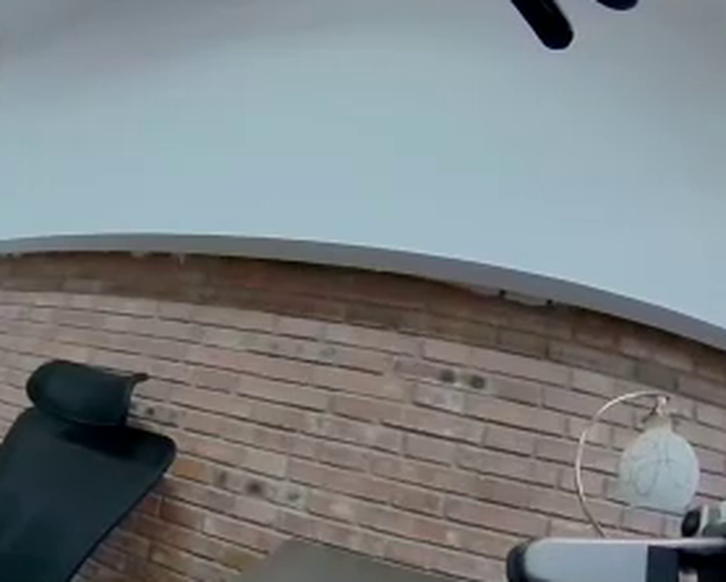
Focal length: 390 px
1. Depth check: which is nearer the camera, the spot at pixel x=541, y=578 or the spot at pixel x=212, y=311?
the spot at pixel x=541, y=578
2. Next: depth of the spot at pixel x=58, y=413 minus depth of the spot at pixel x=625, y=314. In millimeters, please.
-222 mm
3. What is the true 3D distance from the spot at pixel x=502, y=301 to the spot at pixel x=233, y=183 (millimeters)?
774 mm
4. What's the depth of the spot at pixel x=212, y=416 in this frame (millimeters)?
919 mm
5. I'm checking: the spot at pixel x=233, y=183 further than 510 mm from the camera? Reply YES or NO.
YES
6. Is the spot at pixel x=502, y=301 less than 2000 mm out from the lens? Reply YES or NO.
YES
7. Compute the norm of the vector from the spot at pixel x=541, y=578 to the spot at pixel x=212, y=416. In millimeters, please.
913 mm
